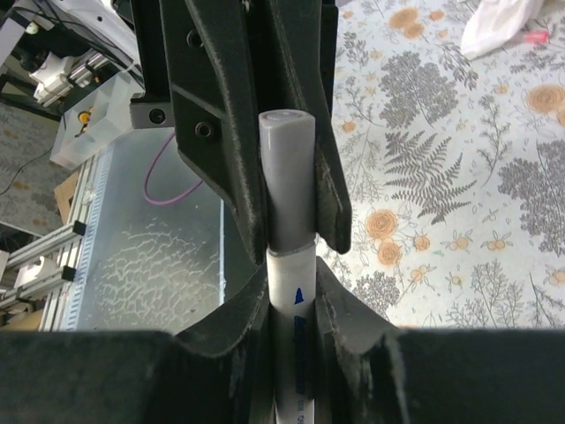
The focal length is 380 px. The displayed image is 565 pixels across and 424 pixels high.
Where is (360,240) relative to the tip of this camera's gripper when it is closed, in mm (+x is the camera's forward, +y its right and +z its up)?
(328, 94, -16)

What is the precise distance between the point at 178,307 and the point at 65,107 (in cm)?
113.2

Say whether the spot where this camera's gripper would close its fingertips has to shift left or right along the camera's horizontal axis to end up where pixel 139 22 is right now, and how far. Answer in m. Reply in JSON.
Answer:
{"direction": "left", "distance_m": 0.054}

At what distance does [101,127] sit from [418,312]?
840 mm

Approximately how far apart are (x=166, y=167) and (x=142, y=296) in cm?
26.6

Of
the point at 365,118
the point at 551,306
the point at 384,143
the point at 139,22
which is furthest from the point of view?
the point at 365,118

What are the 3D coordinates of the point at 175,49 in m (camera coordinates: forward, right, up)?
(0.121, -0.034, 0.051)

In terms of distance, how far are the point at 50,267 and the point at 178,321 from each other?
0.416 meters

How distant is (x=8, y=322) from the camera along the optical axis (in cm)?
90.9

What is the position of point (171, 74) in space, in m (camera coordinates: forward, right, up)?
(0.122, -0.035, 0.043)

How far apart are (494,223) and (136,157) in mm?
736

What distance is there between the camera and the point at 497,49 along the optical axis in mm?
491

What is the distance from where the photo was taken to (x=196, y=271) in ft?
1.975

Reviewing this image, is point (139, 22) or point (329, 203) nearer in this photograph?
point (329, 203)

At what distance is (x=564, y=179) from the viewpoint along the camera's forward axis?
0.381 m

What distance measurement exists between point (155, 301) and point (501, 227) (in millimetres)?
510

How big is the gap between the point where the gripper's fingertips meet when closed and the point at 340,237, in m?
0.065

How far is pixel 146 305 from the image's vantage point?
2.067 feet

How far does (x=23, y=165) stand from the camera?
2.197 meters

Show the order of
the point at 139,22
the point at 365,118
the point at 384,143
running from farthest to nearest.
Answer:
1. the point at 365,118
2. the point at 384,143
3. the point at 139,22

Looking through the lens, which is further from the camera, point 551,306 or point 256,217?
point 551,306

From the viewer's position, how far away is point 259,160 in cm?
8.6

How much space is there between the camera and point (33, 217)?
2.135 m

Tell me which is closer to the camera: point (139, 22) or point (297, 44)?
point (297, 44)

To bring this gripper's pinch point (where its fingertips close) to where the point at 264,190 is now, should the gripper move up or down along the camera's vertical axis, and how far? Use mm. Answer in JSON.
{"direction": "up", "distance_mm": 25}

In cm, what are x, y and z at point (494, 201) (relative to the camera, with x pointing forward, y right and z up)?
(40.9, 23.3, 1.1)

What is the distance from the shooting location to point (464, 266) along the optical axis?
0.397 m
